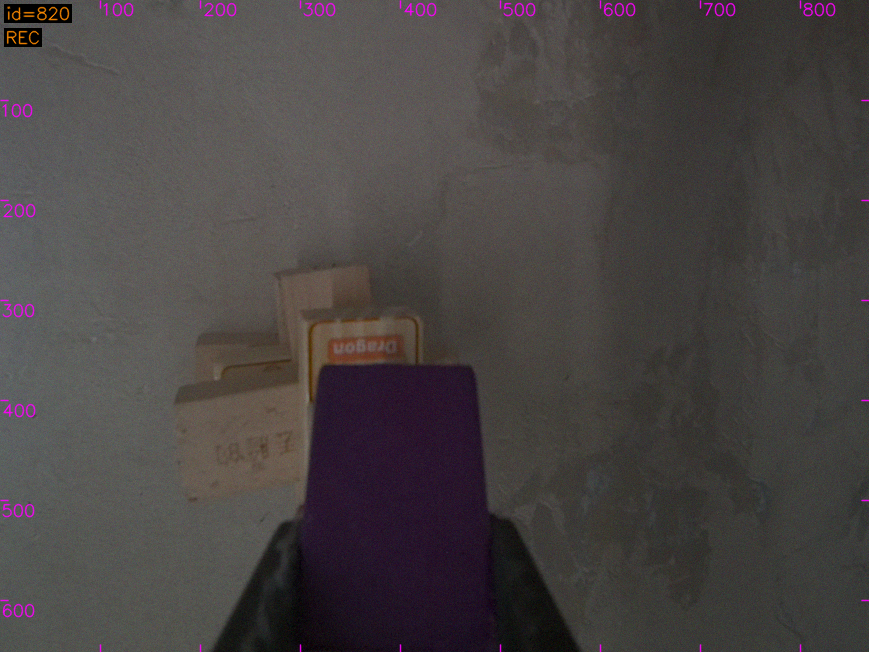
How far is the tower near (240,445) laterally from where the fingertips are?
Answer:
Left 3.6 cm
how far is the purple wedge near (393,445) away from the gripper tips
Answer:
2.0 cm
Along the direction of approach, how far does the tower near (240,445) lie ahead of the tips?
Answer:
4.1 cm
